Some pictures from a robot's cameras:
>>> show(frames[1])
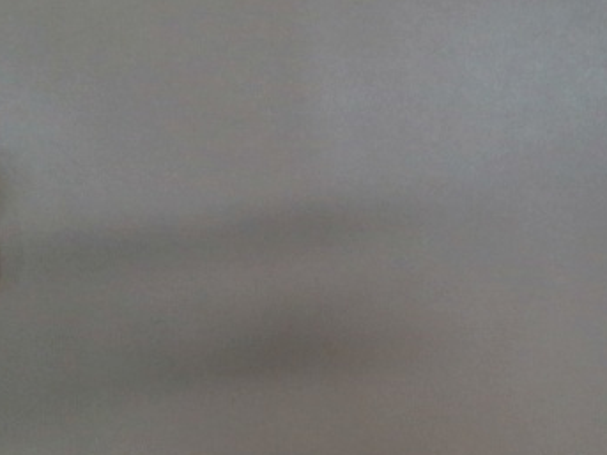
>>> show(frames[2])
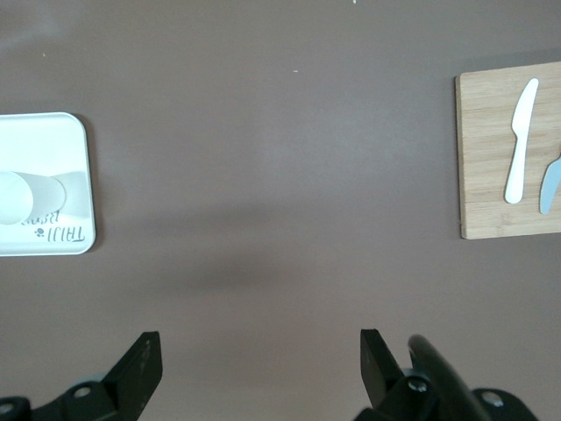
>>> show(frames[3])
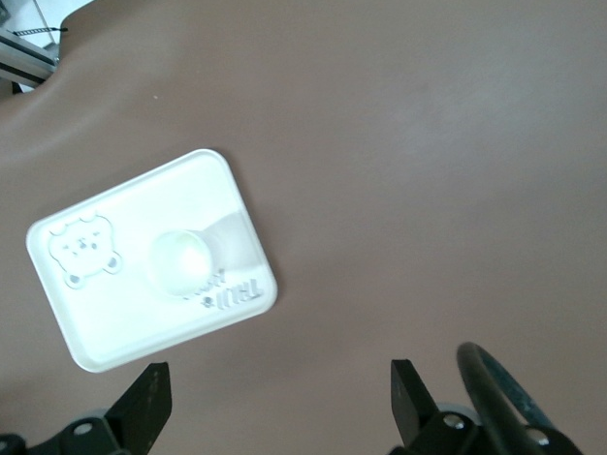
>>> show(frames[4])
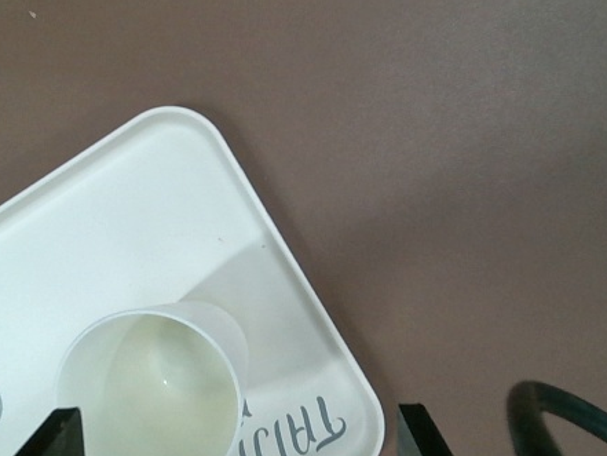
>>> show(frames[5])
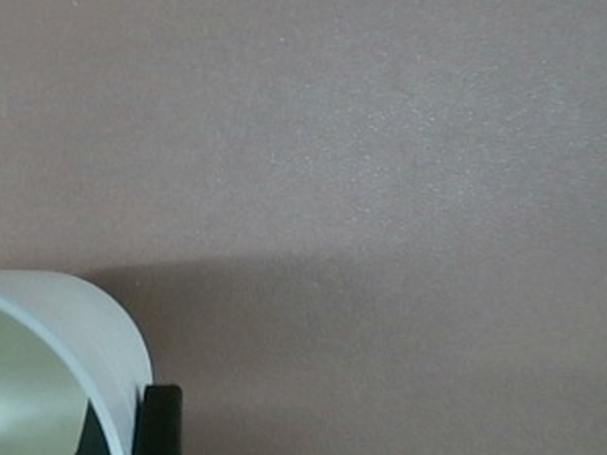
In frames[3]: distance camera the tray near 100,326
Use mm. roughly 514 millimeters
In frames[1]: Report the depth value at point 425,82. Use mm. roughly 497 millimeters
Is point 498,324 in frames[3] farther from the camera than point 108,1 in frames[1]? no
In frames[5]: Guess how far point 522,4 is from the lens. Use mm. roughly 230 millimeters
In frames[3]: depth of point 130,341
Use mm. roughly 510 millimeters
